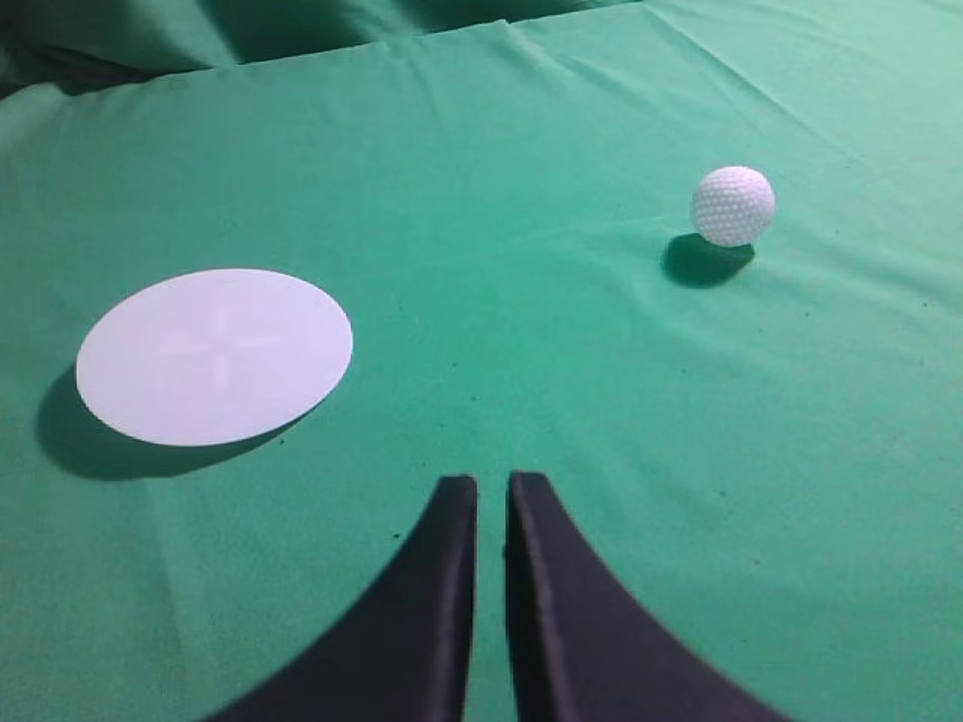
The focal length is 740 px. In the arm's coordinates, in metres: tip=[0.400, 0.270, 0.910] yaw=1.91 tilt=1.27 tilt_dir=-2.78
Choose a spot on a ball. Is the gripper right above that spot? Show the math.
Ball: at (732, 205)
Where the gripper would land: below the image
Error right in the image ~ 0.110 m
Error up in the image ~ 0.244 m
Image right, in the arm's axes = (cos(yaw), sin(yaw)) = (cos(1.91), sin(1.91)) = (-0.333, 0.943)
Image up, in the arm's axes = (-sin(yaw), cos(yaw)) = (-0.943, -0.333)
Move = error right * image right + error up * image up = 0.110 * (-0.333, 0.943) + 0.244 * (-0.943, -0.333) = (-0.267, 0.022) m
New position = tip + move = (0.400, 0.270) + (-0.267, 0.022) = (0.133, 0.292) m
Length of the move = sqrt((-0.267)**2 + 0.022**2) = 0.268 m
Lined up (within 0.02 m)? 0.268 >= 0.02, so no
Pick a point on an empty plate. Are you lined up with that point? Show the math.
Empty plate: at (214, 354)
Where the gripper would land: below the image
Error right in the image ~ -0.135 m
Error up in the image ~ 0.185 m
Image right, in the arm's axes = (cos(yaw), sin(yaw)) = (cos(1.91), sin(1.91)) = (-0.333, 0.943)
Image up, in the arm's axes = (-sin(yaw), cos(yaw)) = (-0.943, -0.333)
Move = error right * image right + error up * image up = -0.135 * (-0.333, 0.943) + 0.185 * (-0.943, -0.333) = (-0.130, -0.189) m
New position = tip + move = (0.400, 0.270) + (-0.130, -0.189) = (0.270, 0.081) m
Length of the move = sqrt((-0.130)**2 + (-0.189)**2) = 0.229 m
Lined up (within 0.02 m)? 0.229 >= 0.02, so no
